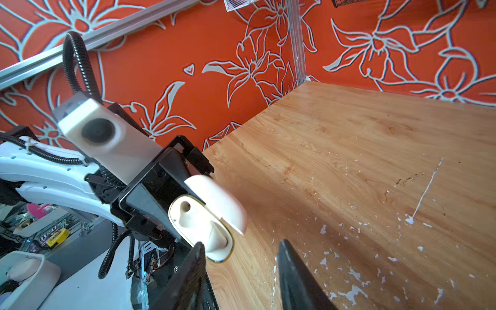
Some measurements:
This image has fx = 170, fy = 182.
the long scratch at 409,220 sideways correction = 291 mm right
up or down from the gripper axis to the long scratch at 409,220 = down
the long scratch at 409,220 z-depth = 300 mm
